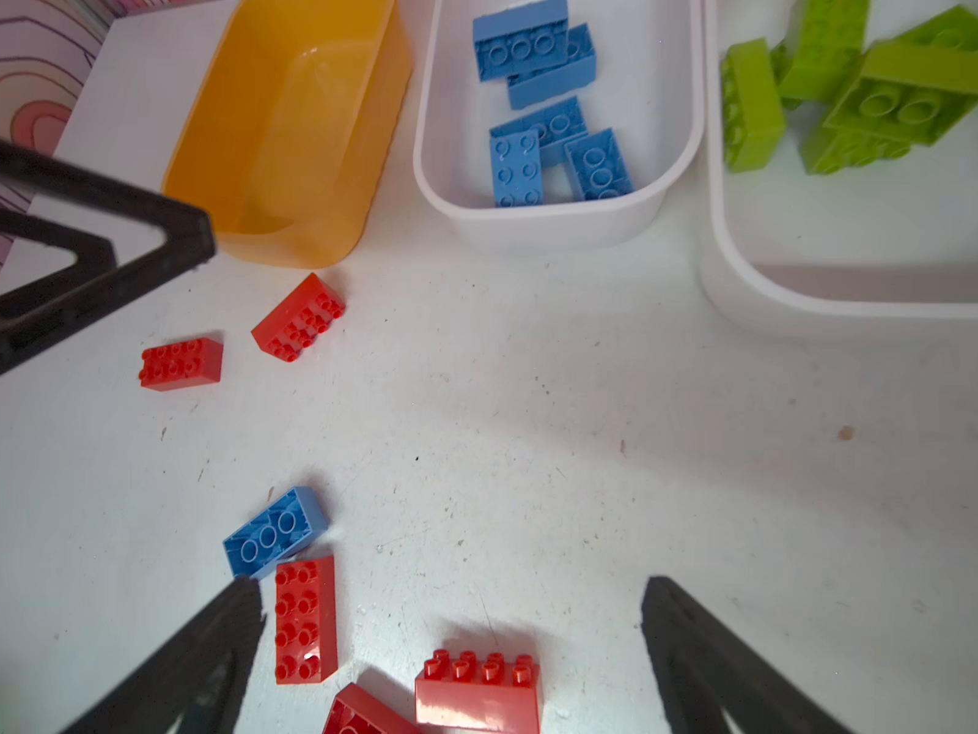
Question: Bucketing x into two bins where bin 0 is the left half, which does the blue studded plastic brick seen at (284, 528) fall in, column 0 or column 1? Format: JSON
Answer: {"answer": "column 0"}

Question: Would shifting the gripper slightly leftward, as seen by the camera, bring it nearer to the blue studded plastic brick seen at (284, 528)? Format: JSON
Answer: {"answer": "yes"}

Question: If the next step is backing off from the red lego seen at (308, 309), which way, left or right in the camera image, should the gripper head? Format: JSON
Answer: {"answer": "right"}

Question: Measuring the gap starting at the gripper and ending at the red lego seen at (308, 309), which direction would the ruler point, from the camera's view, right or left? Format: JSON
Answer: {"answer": "left"}

